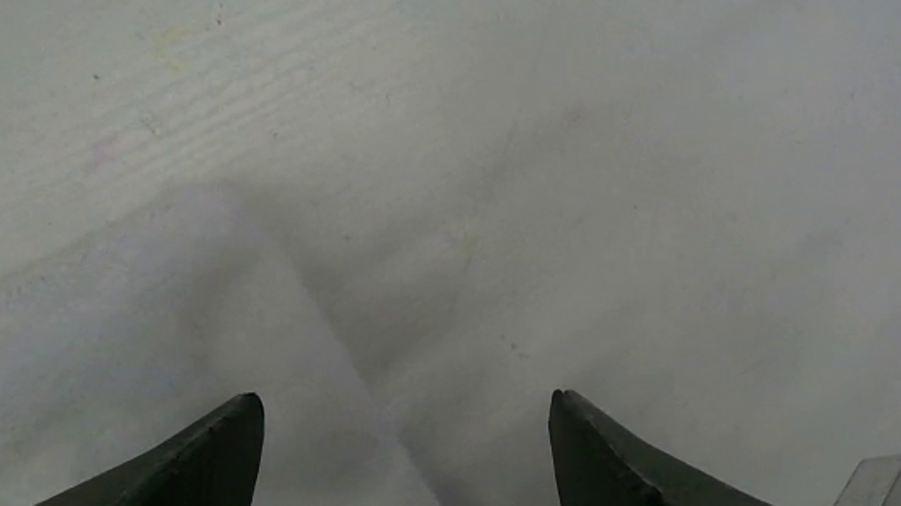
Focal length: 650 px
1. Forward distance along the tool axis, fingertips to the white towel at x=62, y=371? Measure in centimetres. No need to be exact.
2 cm
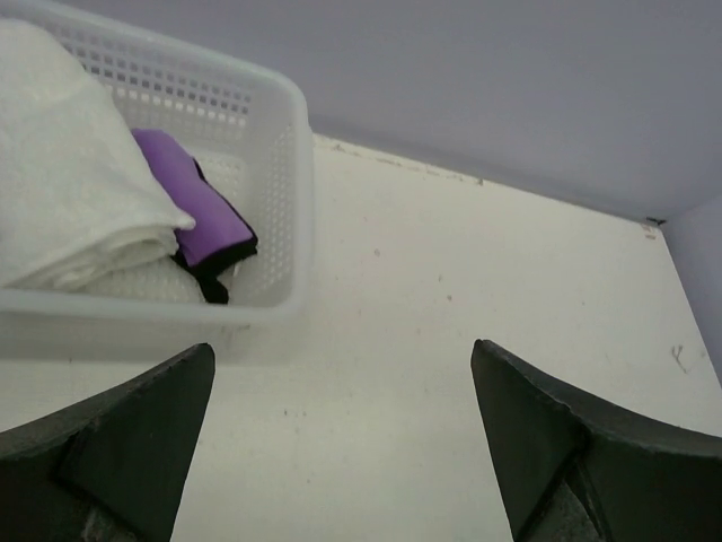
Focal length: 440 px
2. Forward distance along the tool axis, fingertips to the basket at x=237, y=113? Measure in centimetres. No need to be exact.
36 cm
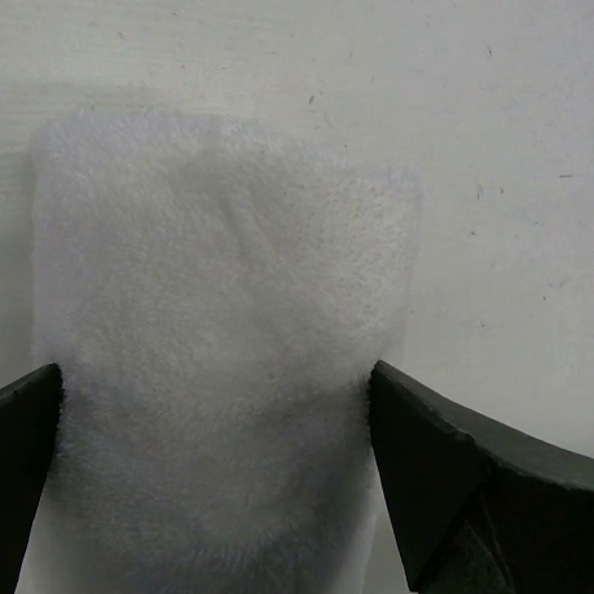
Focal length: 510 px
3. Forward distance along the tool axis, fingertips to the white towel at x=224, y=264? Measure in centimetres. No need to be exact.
2 cm
